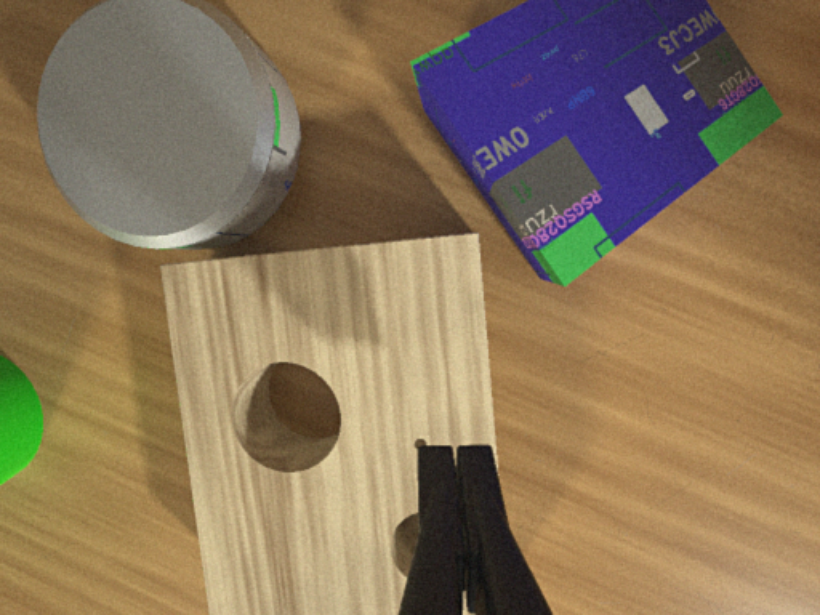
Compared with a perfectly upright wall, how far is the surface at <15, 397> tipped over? Roughly 9°
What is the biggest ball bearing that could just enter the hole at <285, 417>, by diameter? Roughly 3.9cm
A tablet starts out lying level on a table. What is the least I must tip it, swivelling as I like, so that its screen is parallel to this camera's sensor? Roughly 9°
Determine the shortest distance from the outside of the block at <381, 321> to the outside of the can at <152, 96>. Roughly 0.5cm
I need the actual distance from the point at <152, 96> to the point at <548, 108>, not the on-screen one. Roughly 12.6cm
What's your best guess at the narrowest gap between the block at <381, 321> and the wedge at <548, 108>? Roughly 1.0cm
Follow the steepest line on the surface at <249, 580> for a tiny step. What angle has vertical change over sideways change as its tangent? Roughly 0°
